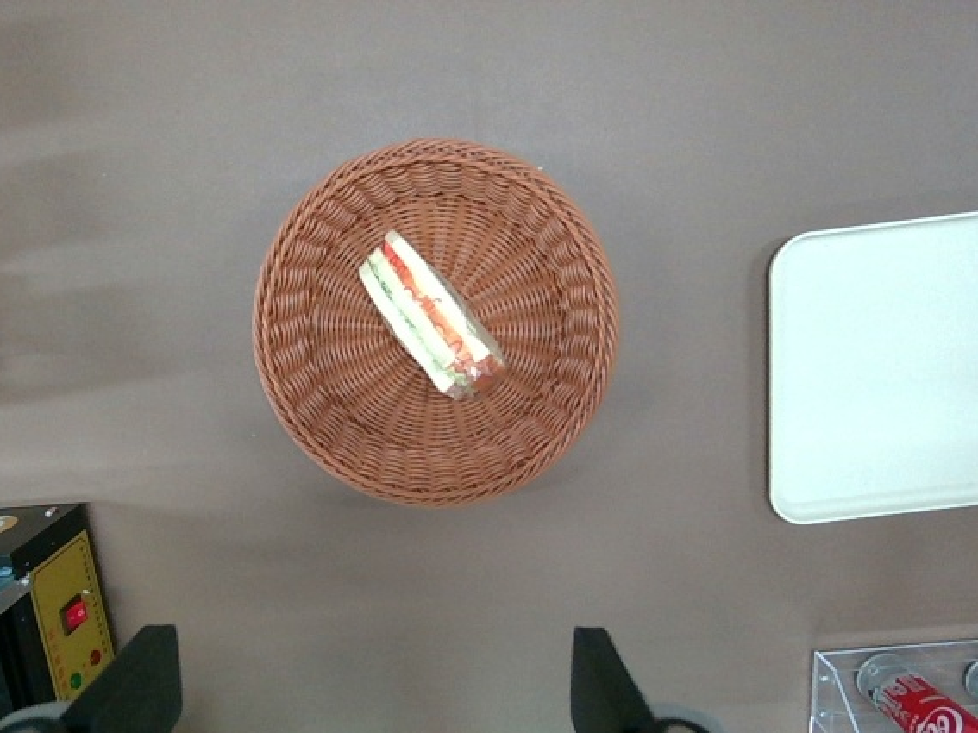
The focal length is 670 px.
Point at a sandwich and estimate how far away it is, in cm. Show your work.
Position in the image: (430, 316)
Opposite edges: (398, 339), (456, 293)
Span in pixels = sqrt((456 - 398)^2 + (339 - 293)^2) = 74 px
Real span ≈ 5.5 cm
Depth = focal length * real span / span in pixels = 670 * 5.5 / 74 = 49.8 cm
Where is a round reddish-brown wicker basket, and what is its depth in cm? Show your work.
Position in the image: (307, 397)
Opposite edges: (306, 453), (563, 195)
Span in pixels = sqrt((563 - 306)^2 + (453 - 195)^2) = 364 px
Real span ≈ 29.1 cm
Depth = focal length * real span / span in pixels = 670 * 29.1 / 364 = 53.6 cm
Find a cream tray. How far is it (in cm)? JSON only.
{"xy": [875, 371], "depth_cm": 59.4}
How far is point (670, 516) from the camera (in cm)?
62.8
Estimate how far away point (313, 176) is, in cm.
55.8
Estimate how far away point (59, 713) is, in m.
0.115
